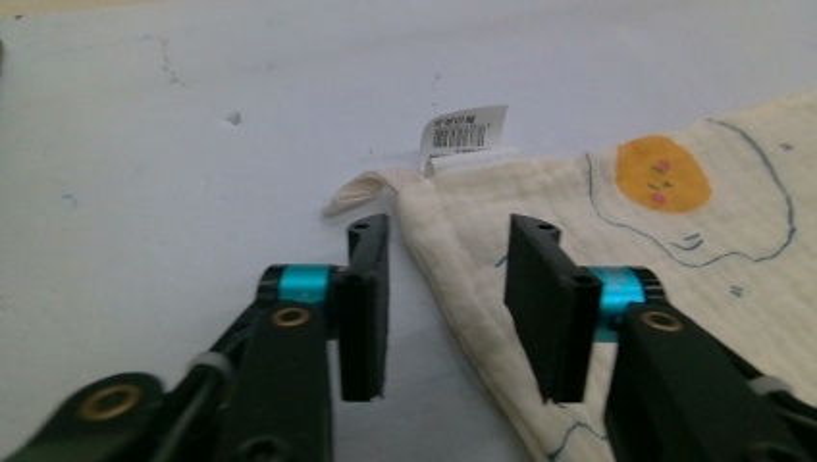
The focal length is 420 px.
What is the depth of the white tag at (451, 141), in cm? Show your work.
True span ≈ 3.3 cm
Opposite edges: (420, 149), (502, 129)
Span in pixels = √((502 - 420)² + (149 - 129)²) = 84 px
Depth = focal length · true span / span in pixels = 420 · 3.3 / 84 = 16.5 cm
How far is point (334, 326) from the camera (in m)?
0.075
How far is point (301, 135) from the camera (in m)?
0.159
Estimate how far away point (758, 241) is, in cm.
14.2
